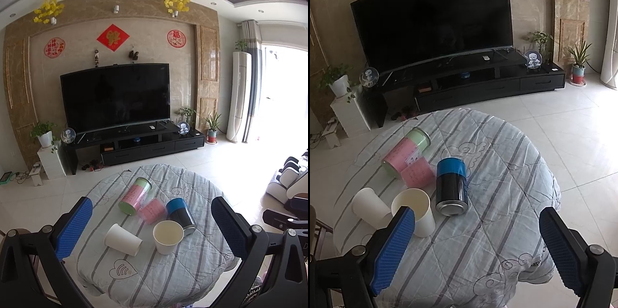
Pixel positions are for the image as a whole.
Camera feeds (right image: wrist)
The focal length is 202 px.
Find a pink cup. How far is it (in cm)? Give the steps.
Position in the image: (418, 174)
Edges: (410, 165), (427, 187)
Apparent size = √((427 - 410)² + (187 - 165)²) = 28 px
Physical size ≈ 6.3 cm
Depth = focal length × physical size / apparent size = 202 × 6.3 / 28 = 45.4 cm
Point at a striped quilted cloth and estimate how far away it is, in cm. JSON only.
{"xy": [496, 228], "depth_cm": 37.2}
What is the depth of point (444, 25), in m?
1.512
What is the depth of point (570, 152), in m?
1.400
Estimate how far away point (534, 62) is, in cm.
179.6
